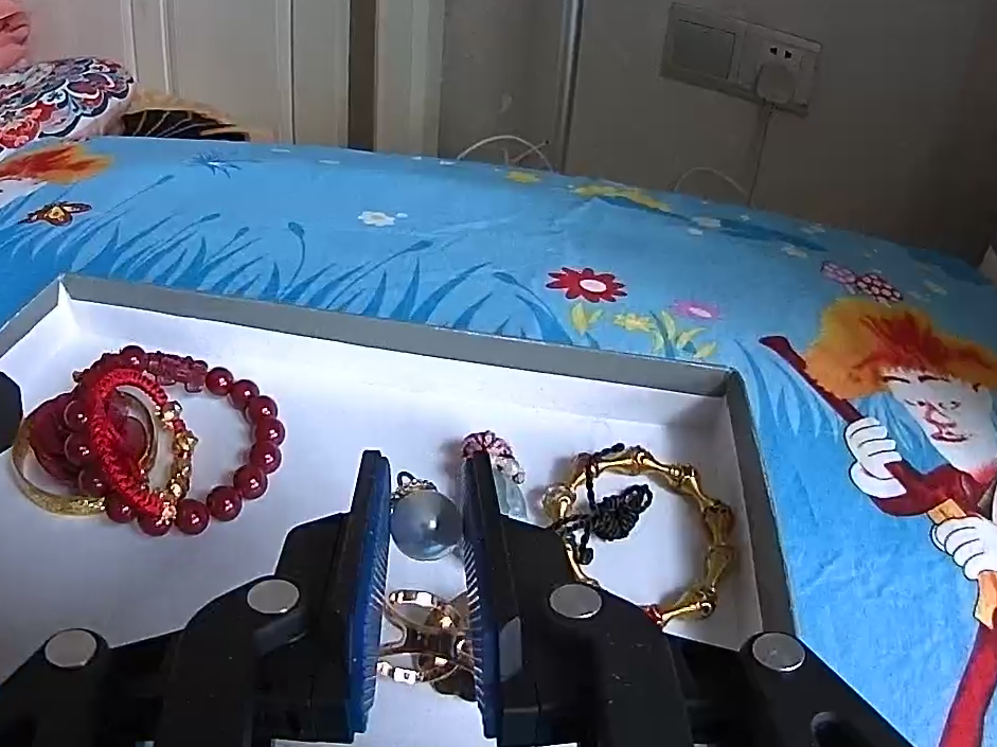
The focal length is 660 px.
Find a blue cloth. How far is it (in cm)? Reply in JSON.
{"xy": [477, 239], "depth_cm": 36.6}
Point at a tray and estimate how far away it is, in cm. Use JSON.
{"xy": [403, 392], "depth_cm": 24.7}
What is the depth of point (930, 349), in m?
0.297
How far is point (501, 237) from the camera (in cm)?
36.7
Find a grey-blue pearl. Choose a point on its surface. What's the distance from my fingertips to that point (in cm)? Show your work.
Where the fingertips would meet: pixel (434, 495), depth ≈ 12.9 cm
Grey-blue pearl: pixel (427, 518), depth ≈ 11.9 cm
Forward = object depth − fingertip depth = 11.9 − 12.9 = -1.0 cm
Right of the fingertips ≈ -0.1 cm
Down from the fingertips ≈ 0.2 cm
Straight-line distance = √(forward² + right² + down²) = √((-1.0)² + (-0.1)² + 0.2²) = 1.0 cm
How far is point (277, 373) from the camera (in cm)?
25.0
